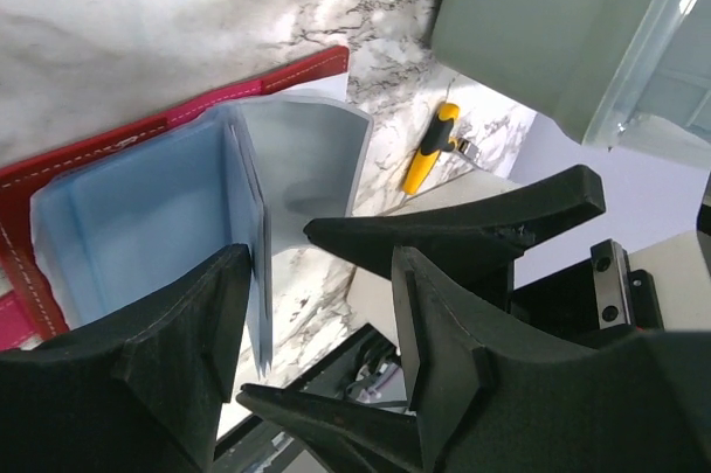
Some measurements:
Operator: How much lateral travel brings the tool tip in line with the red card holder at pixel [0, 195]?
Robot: Left: 8cm.
